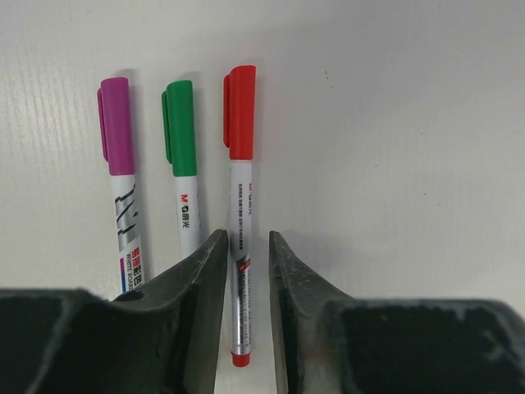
Which way would a fan aimed from the red cap at (239, 82) at the magenta cap at (113, 92) push the air, right or left as seen by the camera?
Left.

Which way does the magenta cap at (113, 92) travel if it's shoved outward, away from the photo's middle, right or left?
Left.

